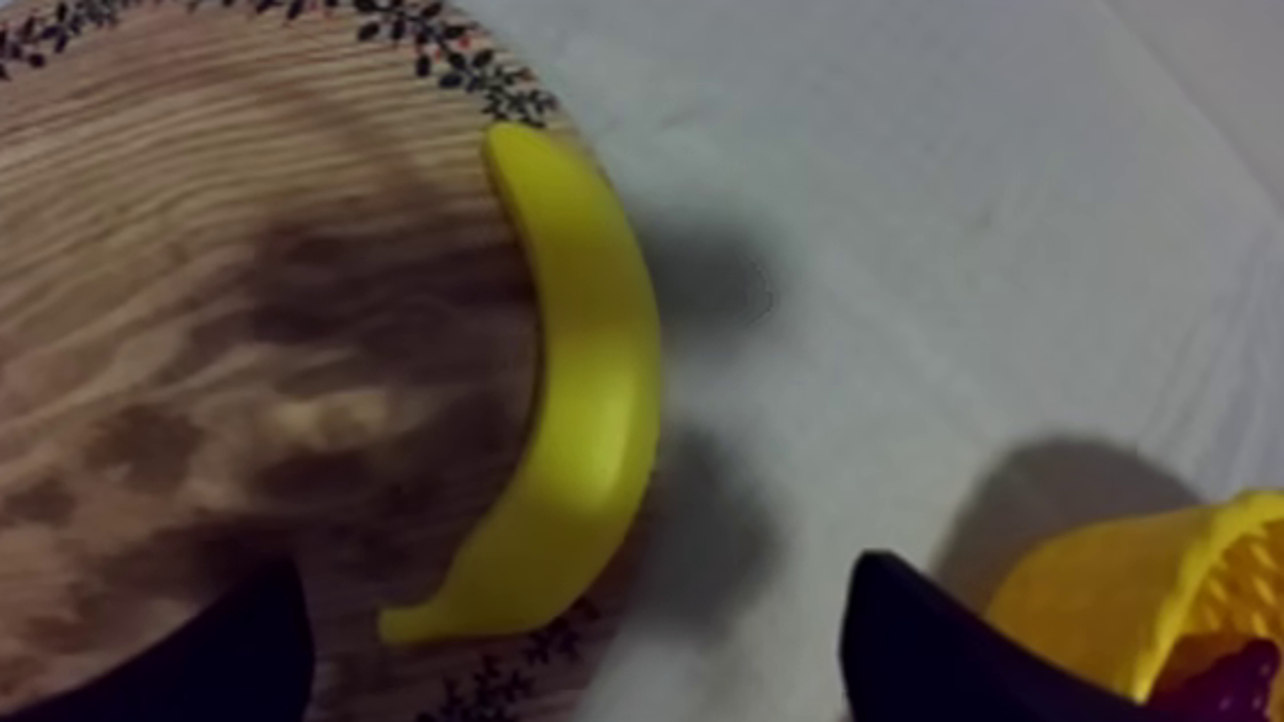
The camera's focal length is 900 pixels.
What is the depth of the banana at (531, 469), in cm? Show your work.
Actual span ≈ 12.8 cm
Edge pixels: (496, 633), (598, 170)
Span in the image = √((598 - 496)² + (633 - 170)²) = 474 px
Depth = focal length × actual span / span in the image = 900 × 12.8 / 474 = 24.3 cm
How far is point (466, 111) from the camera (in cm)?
25.9
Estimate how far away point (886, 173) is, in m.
0.287
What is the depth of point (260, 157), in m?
0.252
